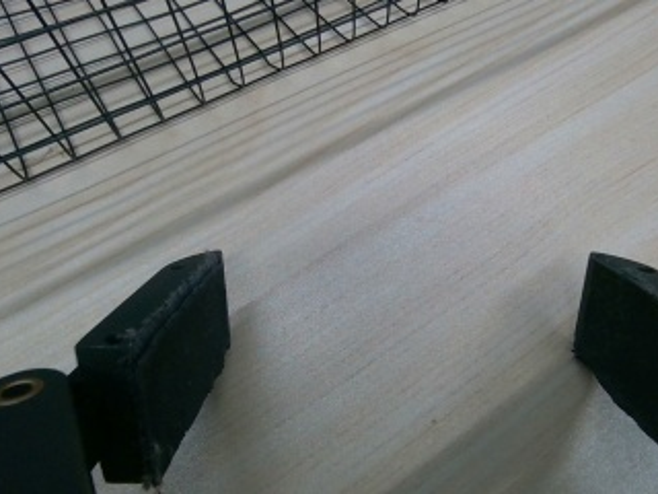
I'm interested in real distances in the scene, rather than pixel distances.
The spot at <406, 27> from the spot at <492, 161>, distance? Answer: A straight line from the spot at <406, 27> to the spot at <492, 161> would be 6.4 cm long.
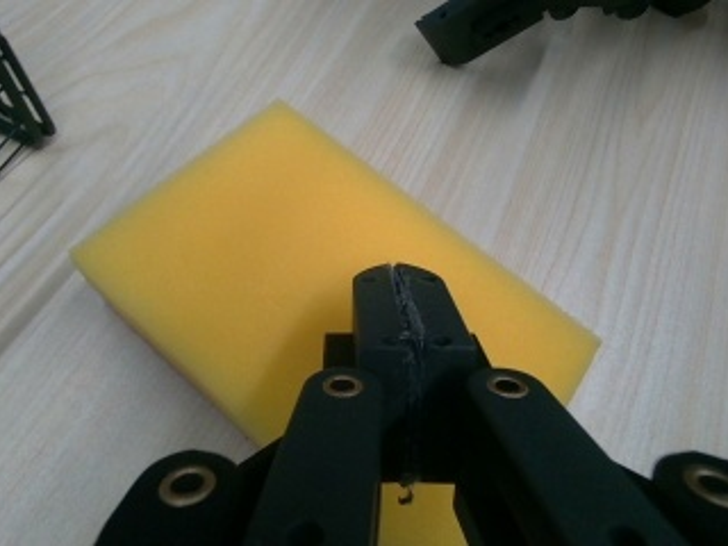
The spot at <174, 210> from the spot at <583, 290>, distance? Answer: A straight line from the spot at <174, 210> to the spot at <583, 290> would be 12.9 cm long.
